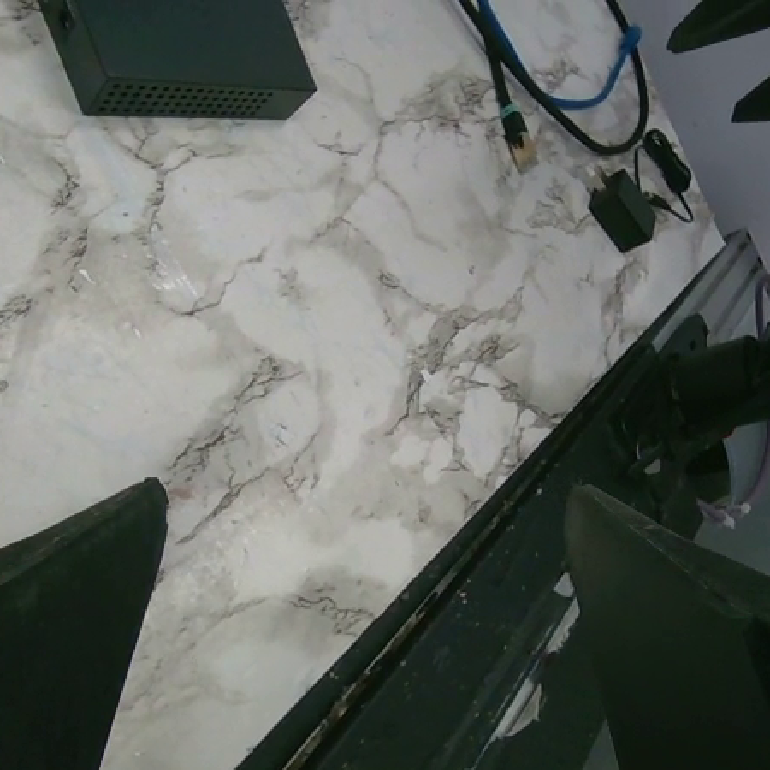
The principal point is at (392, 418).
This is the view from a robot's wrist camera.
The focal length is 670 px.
Q1. camera frame is x right, y down, z forward. where is the black adapter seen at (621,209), in cm?
A1. (16.8, -15.4, 49.0)

